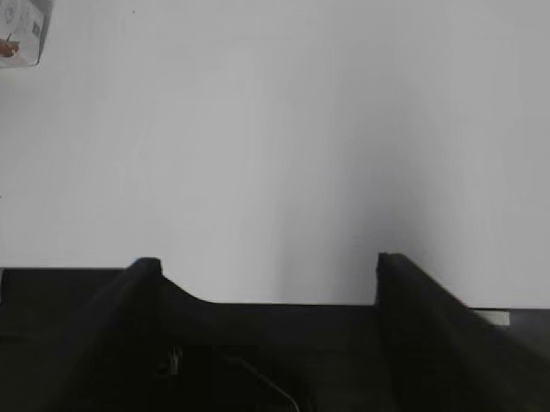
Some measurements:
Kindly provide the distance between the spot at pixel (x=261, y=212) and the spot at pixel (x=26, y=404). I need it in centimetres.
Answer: Somewhere around 27.2 centimetres.
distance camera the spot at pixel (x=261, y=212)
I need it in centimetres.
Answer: Its depth is about 33.3 centimetres.
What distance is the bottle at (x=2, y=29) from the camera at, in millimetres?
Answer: The depth is 330 millimetres.
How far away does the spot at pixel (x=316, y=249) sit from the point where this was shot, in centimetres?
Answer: The camera is 32.3 centimetres from the spot at pixel (x=316, y=249).
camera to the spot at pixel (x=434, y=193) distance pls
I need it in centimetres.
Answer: Approximately 32.3 centimetres.
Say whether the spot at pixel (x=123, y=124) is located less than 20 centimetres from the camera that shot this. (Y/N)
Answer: N
